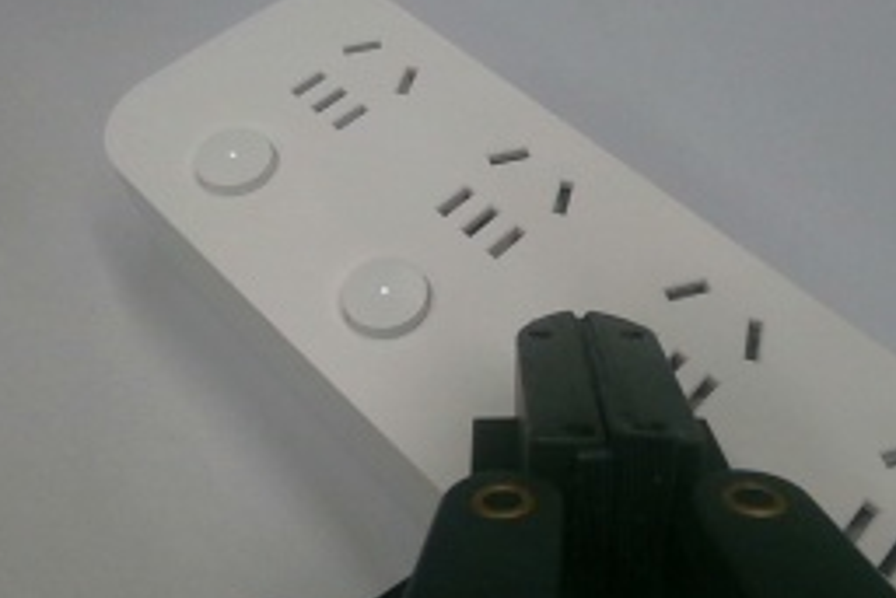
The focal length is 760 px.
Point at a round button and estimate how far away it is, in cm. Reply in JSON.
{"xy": [386, 288], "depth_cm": 12.7}
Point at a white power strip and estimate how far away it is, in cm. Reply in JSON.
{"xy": [397, 215], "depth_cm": 13.6}
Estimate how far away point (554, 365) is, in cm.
8.5
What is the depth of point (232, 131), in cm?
14.3
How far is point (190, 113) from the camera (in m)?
0.15
